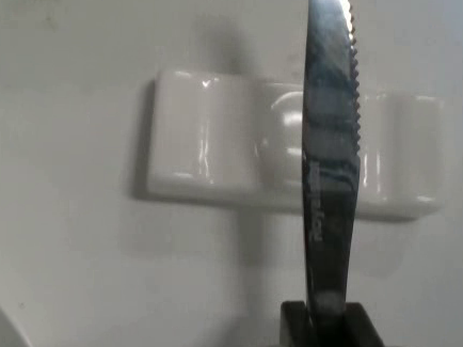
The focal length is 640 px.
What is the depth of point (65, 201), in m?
0.231
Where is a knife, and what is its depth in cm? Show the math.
Position in the image: (330, 87)
Opposite edges: (302, 151), (357, 151)
Size in the image = 357 - 302 = 55 px
Real size ~ 1.4 cm
Depth = focal length * real size / size in the image = 640 * 1.4 / 55 = 16.3 cm
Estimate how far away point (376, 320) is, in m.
0.241
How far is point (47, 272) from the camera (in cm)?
22.8
